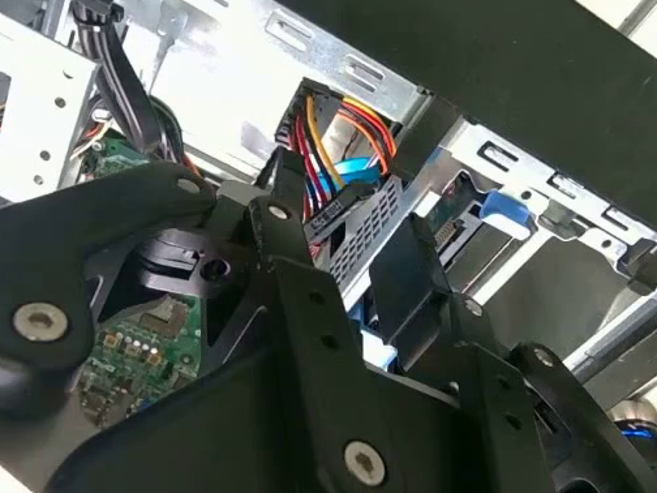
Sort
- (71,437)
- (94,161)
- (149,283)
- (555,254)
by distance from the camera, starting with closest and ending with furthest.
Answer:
1. (71,437)
2. (149,283)
3. (555,254)
4. (94,161)

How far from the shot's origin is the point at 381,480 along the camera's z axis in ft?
0.21

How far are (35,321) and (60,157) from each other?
0.381 feet

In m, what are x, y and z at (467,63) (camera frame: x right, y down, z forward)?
(0.035, -0.046, 0.131)

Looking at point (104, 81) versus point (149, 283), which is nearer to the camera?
point (149, 283)

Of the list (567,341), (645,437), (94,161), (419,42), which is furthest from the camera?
(645,437)

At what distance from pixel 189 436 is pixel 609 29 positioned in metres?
0.13

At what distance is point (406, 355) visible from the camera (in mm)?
119

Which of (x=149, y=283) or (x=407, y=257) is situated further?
(x=407, y=257)

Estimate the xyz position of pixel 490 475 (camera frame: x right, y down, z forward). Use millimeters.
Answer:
(22, 32, 72)

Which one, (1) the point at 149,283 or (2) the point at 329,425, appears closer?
(2) the point at 329,425

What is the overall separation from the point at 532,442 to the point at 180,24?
0.747 feet

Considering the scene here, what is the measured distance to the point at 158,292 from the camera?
0.10m

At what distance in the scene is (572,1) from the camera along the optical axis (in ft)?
0.41

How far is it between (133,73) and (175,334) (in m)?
0.26

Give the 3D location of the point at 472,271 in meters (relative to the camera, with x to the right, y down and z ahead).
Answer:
(0.053, 0.009, 0.194)

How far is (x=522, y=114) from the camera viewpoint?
0.14 metres

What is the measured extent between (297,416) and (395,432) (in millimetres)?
19

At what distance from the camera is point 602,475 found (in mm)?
93

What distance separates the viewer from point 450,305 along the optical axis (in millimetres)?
118

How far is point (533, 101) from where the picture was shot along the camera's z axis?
0.14m

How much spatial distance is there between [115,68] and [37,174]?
0.154 feet

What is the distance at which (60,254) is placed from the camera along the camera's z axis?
0.244 ft
